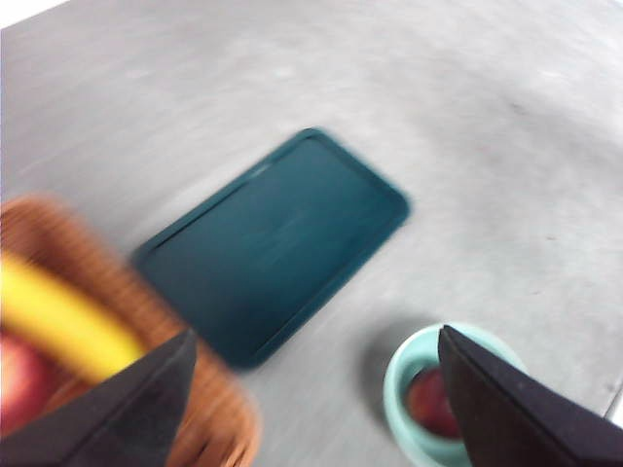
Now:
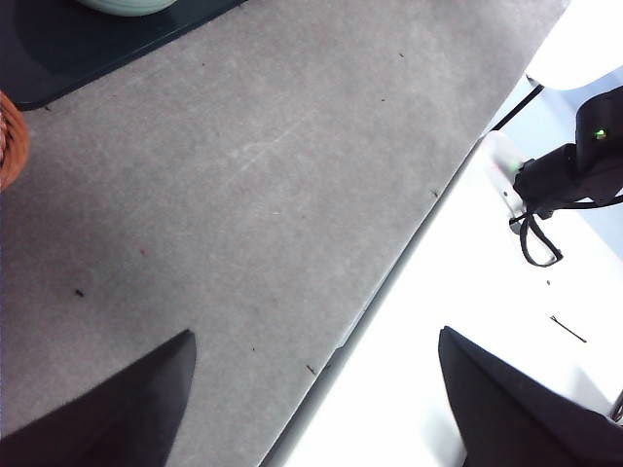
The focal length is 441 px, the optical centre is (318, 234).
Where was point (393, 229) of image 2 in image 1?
hidden
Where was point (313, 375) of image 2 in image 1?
out of view
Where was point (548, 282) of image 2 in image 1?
out of view
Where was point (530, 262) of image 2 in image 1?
out of view
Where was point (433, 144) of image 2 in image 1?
[599, 330]
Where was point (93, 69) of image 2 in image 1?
[290, 330]
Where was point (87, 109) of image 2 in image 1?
[287, 364]
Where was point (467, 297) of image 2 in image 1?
out of view
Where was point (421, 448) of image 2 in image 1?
out of view
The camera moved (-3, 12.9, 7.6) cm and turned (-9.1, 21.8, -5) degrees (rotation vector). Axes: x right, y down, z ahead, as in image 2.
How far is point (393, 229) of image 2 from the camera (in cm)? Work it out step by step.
Same point in image 1: hidden, so can't triangulate
Depth ≈ 39.7 cm
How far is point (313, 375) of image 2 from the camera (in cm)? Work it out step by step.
Same point in image 1: out of view, so can't triangulate
Depth ≈ 31.6 cm
